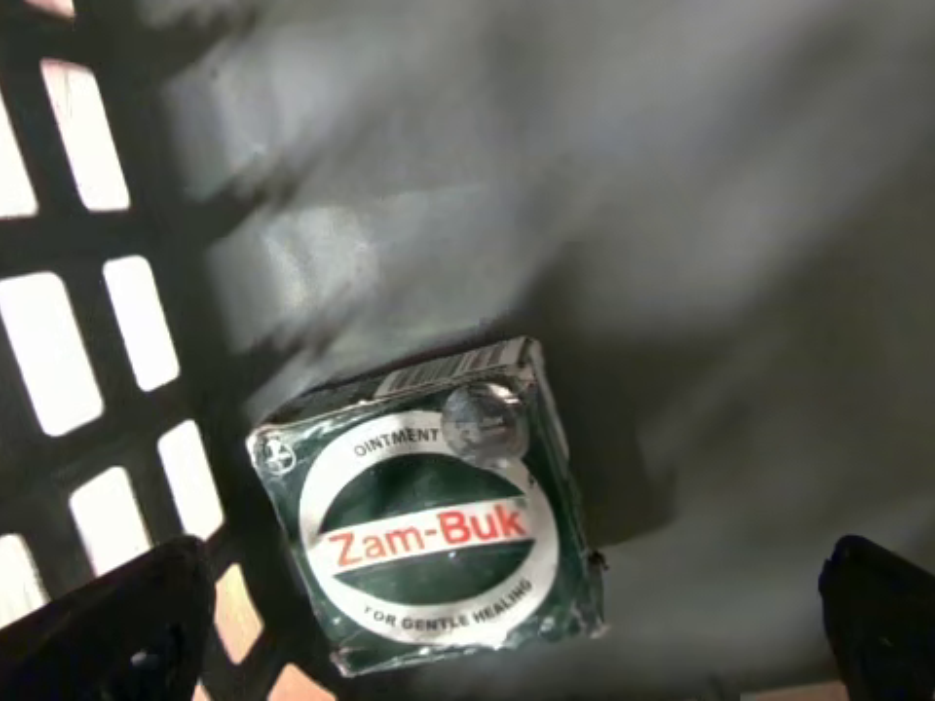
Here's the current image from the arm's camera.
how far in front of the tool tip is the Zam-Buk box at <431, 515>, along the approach 1.3 inches more.
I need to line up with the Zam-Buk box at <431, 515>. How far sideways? About 0.6 inches to the left, I think.
